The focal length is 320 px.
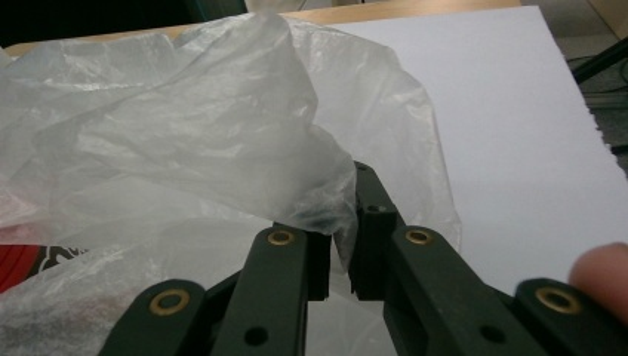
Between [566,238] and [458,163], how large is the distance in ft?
0.18

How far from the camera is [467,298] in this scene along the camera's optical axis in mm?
55

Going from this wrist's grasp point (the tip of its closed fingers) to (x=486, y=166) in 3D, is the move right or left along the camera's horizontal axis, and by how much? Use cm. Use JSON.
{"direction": "right", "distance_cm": 7.9}

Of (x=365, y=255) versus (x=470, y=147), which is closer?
(x=365, y=255)

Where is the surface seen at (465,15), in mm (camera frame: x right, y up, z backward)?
(129, 137, -271)

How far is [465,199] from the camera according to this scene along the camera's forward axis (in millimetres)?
151

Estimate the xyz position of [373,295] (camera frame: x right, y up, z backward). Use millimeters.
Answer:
(15, -30, -82)

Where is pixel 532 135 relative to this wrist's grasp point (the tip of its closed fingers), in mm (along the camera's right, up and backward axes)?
(108, 29, -58)

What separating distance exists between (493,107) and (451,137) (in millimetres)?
36

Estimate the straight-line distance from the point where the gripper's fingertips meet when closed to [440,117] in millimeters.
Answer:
114

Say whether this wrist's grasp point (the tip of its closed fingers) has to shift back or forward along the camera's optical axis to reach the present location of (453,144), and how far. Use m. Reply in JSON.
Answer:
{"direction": "forward", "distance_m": 0.065}

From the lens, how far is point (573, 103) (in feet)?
0.59

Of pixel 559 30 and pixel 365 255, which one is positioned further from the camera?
pixel 559 30

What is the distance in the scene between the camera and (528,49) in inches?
8.74

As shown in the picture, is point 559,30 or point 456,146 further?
point 559,30

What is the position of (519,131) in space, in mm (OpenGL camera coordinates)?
(112, 25, -174)

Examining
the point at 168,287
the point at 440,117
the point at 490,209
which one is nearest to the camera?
the point at 168,287

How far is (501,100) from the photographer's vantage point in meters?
0.19

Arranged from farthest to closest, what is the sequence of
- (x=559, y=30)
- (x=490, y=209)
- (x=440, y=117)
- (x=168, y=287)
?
(x=559, y=30)
(x=440, y=117)
(x=490, y=209)
(x=168, y=287)

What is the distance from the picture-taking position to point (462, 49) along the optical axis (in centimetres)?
23.8

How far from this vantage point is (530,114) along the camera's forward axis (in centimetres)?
18.0

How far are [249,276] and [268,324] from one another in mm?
12

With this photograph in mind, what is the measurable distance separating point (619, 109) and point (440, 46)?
128.5 centimetres

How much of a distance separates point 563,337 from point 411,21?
0.952 ft

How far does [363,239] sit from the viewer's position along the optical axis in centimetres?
7.9

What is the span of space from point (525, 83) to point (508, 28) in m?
0.07

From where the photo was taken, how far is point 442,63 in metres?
0.23
